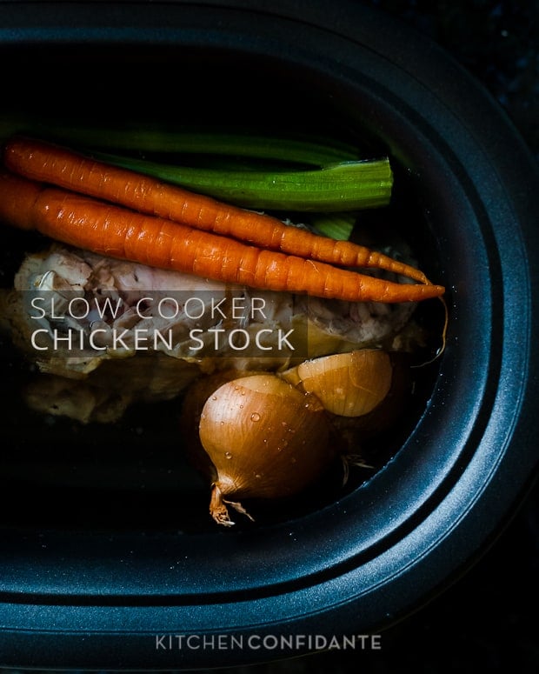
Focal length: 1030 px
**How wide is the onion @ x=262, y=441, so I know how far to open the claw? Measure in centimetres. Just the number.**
6.2

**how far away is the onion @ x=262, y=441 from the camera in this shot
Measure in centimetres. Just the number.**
48.1

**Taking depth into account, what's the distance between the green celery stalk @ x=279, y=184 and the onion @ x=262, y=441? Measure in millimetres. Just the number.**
122

